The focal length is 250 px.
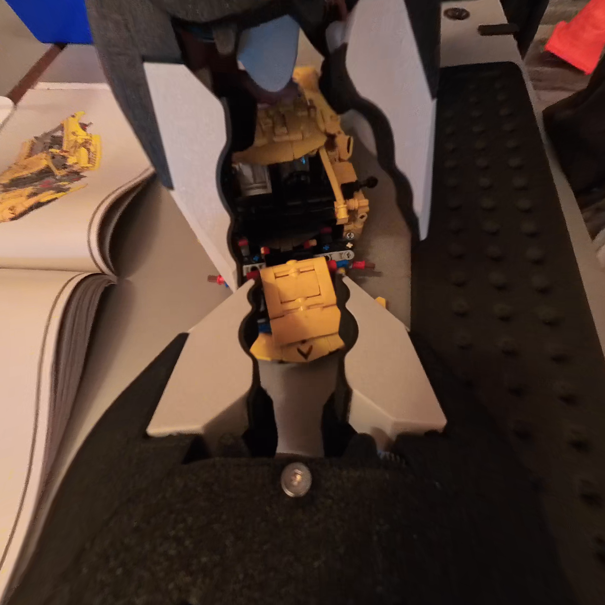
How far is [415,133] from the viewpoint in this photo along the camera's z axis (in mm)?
105

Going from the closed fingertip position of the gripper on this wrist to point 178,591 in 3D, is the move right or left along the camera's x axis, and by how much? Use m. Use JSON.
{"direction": "left", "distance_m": 0.018}

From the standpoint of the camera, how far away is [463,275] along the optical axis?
6.73 inches

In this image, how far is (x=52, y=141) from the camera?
0.263m

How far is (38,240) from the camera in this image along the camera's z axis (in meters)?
0.180

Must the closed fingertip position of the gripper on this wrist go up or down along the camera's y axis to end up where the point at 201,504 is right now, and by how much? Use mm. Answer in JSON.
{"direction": "down", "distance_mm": 51}

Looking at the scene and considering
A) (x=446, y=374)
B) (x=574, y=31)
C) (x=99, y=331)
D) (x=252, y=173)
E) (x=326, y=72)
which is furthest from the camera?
(x=574, y=31)

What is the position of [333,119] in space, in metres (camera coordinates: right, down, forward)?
(0.020, -0.116, 0.160)

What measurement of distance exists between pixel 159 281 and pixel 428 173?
0.194m

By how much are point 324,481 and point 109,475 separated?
4.5 cm

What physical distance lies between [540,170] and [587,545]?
0.233 m

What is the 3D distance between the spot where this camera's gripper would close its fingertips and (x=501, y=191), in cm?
17.2

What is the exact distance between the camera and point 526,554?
0.043 metres

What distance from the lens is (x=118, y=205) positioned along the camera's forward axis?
0.660ft

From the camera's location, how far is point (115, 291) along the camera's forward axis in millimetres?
196

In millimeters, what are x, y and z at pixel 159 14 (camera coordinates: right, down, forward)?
(-44, -89, 79)

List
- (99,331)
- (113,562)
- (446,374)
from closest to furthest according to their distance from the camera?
(113,562) < (446,374) < (99,331)

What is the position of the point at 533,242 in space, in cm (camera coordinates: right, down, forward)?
(15.7, -4.1, 17.3)

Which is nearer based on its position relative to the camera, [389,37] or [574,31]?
[389,37]

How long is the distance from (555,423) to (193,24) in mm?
230

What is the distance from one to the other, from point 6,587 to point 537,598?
0.230 meters

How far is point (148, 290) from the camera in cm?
19.6

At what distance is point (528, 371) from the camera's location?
0.467 ft

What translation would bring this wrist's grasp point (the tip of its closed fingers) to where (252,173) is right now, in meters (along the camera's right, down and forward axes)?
(-0.031, -0.066, 0.007)

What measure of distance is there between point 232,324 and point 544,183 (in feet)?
0.815

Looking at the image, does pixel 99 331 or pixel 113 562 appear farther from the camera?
pixel 99 331

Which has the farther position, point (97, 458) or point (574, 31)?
point (574, 31)
